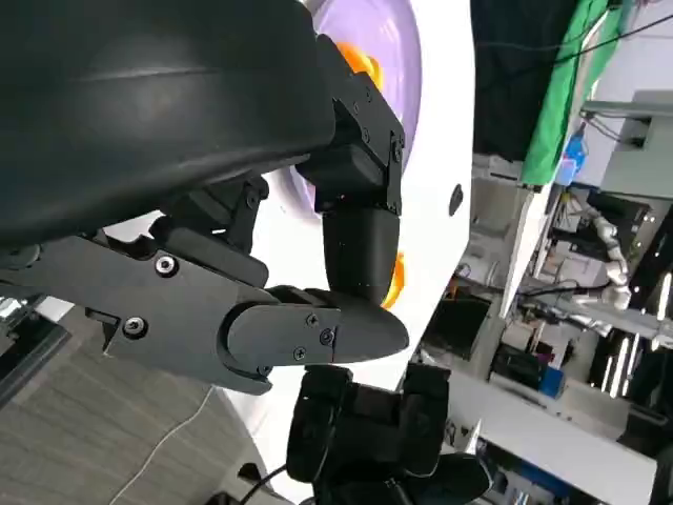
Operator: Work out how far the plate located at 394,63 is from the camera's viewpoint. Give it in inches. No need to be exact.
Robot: 15 inches
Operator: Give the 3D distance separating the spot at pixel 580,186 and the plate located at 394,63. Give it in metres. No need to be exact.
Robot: 2.33 metres
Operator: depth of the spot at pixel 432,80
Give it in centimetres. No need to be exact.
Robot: 50 centimetres
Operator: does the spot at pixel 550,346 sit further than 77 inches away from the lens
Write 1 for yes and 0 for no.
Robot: 1
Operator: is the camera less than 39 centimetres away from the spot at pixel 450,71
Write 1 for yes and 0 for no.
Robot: 0
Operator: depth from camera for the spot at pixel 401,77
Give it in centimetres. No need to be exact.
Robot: 39 centimetres
